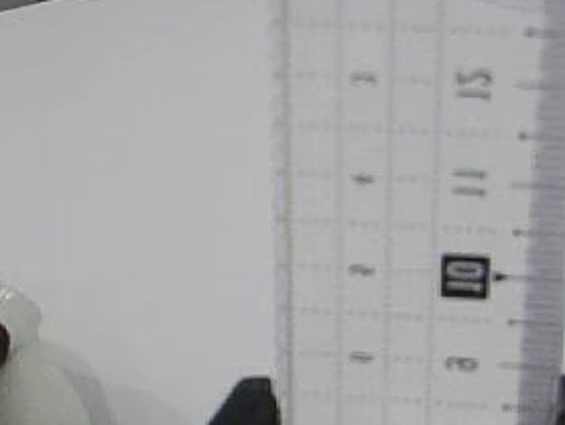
<question>How far away does the spot at pixel column 415, row 240 sit from the point where this was shot?</question>
<answer>Estimated at 101 mm.</answer>
<question>Length of the straight line joining the spot at pixel column 131, row 354 and the spot at pixel column 141, row 415?</question>
<answer>Estimated: 37 mm.</answer>
<question>Camera-to-spot at pixel column 342, row 204 range?</question>
<answer>It's roughly 102 mm from the lens.</answer>
<question>How far does the spot at pixel column 131, row 354 lie from the point of view of this shot?</question>
<answer>It's roughly 407 mm from the lens.</answer>
<question>How far into the scene is the spot at pixel column 51, row 328, counting from the camera?</question>
<answer>Close to 422 mm.</answer>
<question>Report the depth value at the spot at pixel column 374, row 316.</question>
<answer>Looks like 104 mm.</answer>
